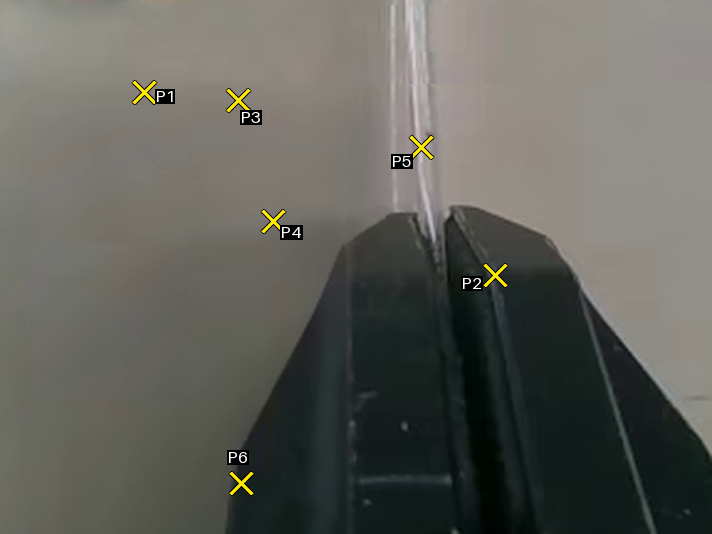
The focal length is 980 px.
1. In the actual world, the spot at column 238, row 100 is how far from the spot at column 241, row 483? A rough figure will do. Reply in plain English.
Estimated: 6 centimetres.
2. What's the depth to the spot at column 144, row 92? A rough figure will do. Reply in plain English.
Roughly 12 centimetres.
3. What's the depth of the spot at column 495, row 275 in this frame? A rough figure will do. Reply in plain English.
8 centimetres from the camera.
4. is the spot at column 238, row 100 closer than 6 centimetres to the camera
No
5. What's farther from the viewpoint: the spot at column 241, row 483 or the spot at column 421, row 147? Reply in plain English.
The farther one is the spot at column 421, row 147.
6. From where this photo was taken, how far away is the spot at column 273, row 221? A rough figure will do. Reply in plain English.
I'd estimate 11 centimetres.
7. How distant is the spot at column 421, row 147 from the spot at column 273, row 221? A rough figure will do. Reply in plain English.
About 2 centimetres apart.
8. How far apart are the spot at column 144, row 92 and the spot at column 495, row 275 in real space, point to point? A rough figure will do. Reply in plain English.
That's roughly 6 centimetres.
